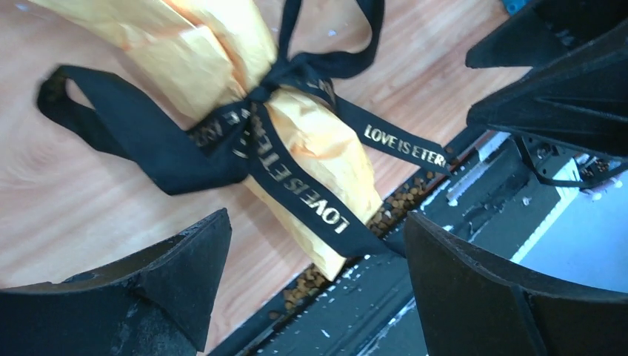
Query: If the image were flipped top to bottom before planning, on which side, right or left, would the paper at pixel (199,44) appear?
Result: left
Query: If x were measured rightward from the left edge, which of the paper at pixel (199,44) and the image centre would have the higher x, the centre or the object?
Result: the centre
